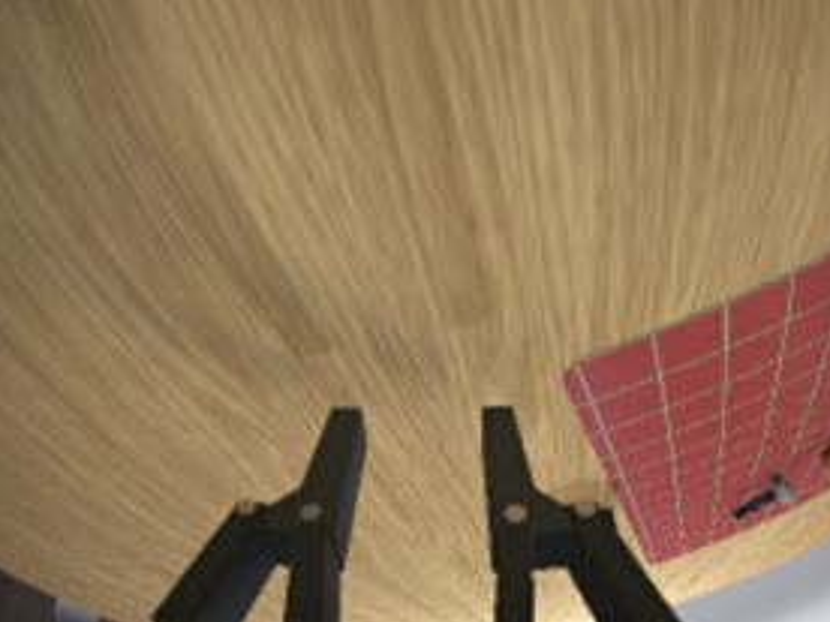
- Euclidean distance to the spot at pixel (723, 392) from fingertips: 116 mm.
- the spot at pixel (377, 422) distance (gripper tips): 24 mm.
- fingers to the spot at pixel (777, 280) forward along the approach axis: 8 mm.
- offset from gripper axis to the spot at pixel (777, 280): 108 mm right and 40 mm up.
